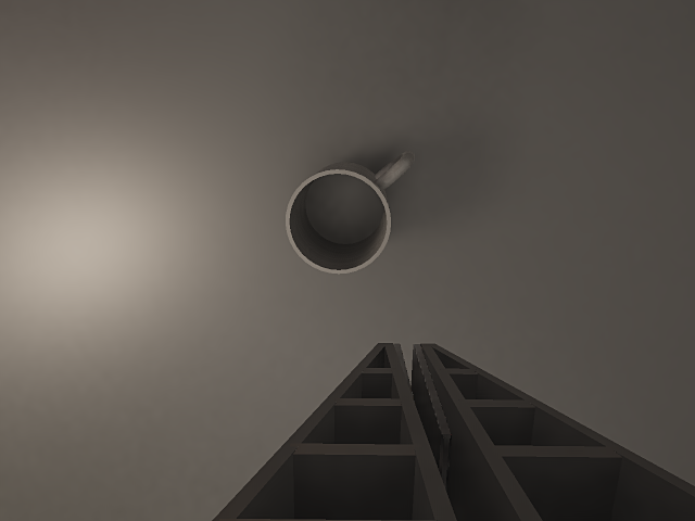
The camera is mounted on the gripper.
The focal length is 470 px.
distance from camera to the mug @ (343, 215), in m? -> The depth is 0.440 metres.
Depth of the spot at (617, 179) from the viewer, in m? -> 0.422 metres, roughly.
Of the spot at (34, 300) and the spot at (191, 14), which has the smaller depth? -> the spot at (191, 14)
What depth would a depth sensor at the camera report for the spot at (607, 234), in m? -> 0.436 metres or so.
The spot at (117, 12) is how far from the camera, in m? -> I'd say 0.408 metres.
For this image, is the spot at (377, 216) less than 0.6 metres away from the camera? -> yes
